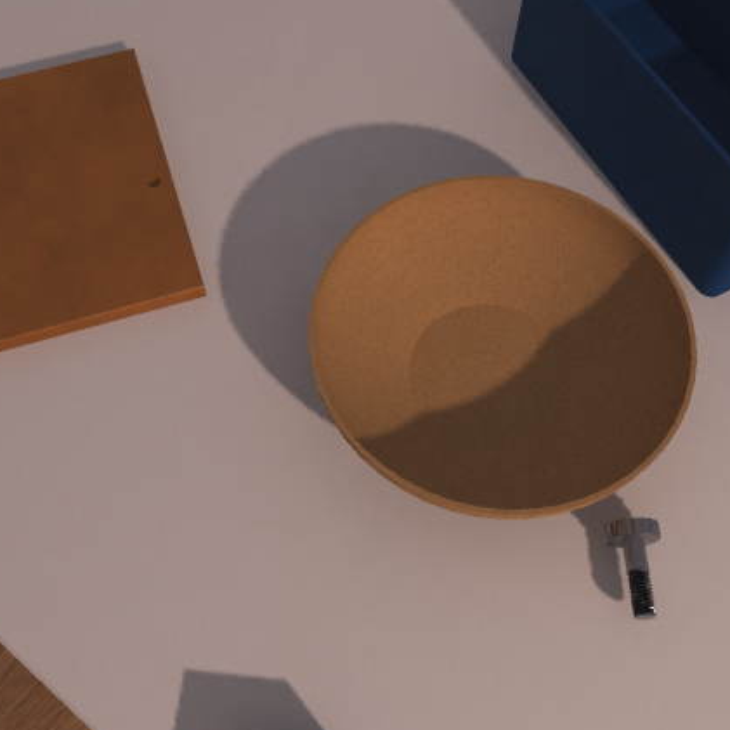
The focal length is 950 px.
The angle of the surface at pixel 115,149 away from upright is 90°.
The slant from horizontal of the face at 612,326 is 32°.
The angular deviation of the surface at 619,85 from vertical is 0°.
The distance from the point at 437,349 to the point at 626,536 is 0.129 meters.
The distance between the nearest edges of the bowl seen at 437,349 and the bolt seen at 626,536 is 0.015 meters.
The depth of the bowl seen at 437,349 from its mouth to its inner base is 0.045 meters.
